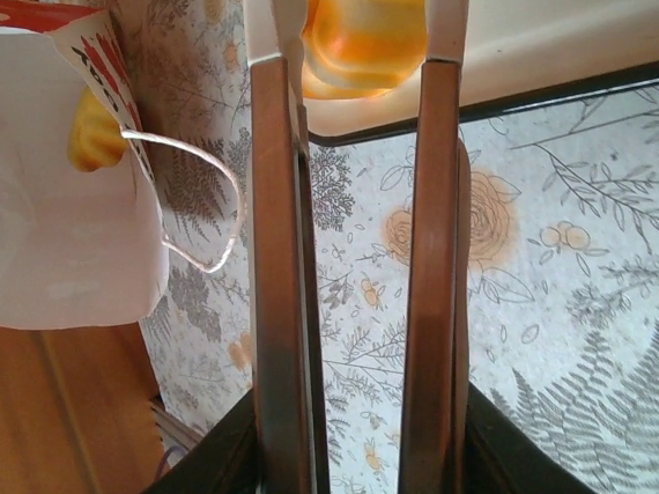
Are my fingertips within 0.2 metres of the bun at (360, 45)? yes
Give the straight-line distance between the tray at (580, 34) and the tool tip. A rough figure will do. ~0.14 metres
